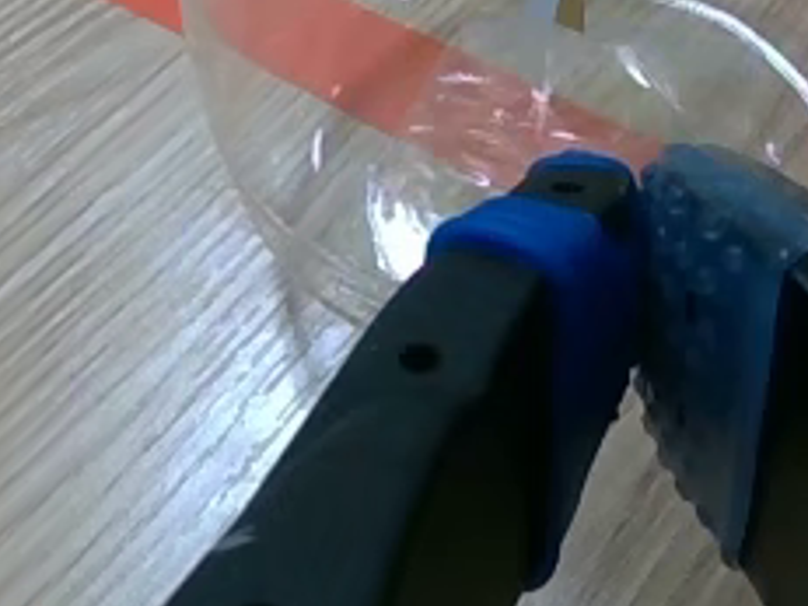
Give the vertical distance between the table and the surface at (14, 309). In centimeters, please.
0.0 cm.
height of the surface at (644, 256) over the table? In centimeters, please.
5.0 cm.
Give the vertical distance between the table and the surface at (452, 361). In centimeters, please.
7.0 cm.
